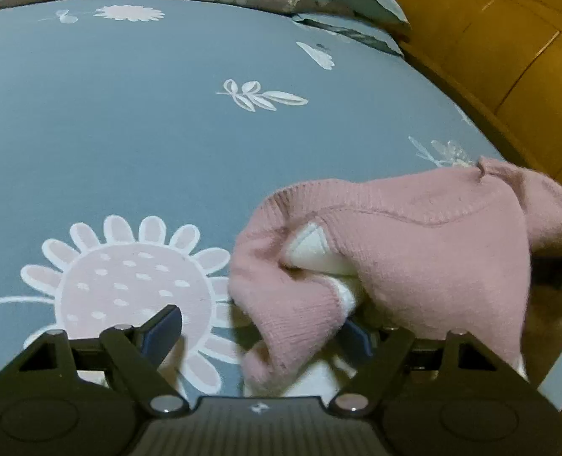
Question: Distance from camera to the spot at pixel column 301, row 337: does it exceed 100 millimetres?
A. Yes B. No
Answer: A

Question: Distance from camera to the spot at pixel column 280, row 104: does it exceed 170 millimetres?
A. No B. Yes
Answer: B

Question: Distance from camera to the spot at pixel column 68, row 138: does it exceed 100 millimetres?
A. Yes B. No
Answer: A

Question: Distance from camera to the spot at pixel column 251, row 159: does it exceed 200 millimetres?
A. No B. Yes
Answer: B

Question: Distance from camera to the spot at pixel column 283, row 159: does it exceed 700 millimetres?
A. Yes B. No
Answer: B

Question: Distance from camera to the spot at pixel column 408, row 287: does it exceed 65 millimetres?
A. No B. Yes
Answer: B

